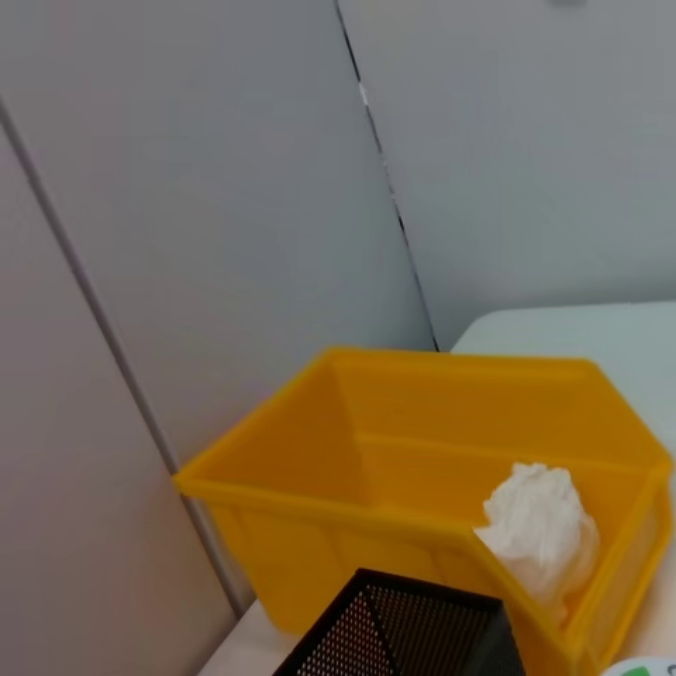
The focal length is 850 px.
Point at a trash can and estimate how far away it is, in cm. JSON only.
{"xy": [424, 493], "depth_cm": 54.0}
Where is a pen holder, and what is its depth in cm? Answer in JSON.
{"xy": [402, 635], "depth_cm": 36.7}
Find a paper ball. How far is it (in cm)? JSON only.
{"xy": [538, 523], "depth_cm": 42.7}
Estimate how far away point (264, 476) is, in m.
0.491
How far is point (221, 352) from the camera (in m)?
0.537
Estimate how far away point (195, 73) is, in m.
0.540
